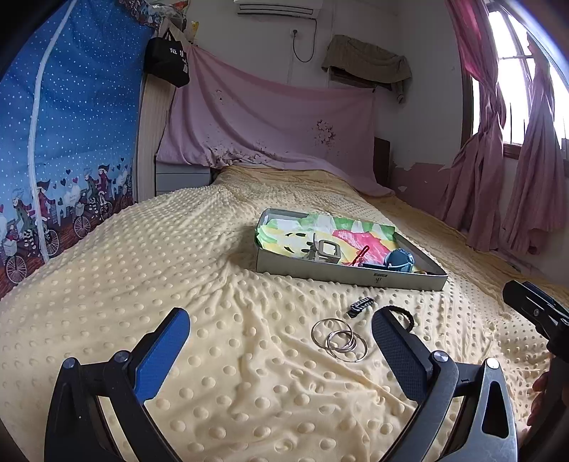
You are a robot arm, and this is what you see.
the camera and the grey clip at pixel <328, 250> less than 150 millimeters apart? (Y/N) N.
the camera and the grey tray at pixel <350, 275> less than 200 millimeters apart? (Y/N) N.
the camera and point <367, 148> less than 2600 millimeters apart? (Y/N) Y.
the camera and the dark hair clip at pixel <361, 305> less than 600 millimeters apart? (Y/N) Y.
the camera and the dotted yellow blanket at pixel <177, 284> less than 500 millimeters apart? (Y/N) Y.
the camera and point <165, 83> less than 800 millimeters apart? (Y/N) N.
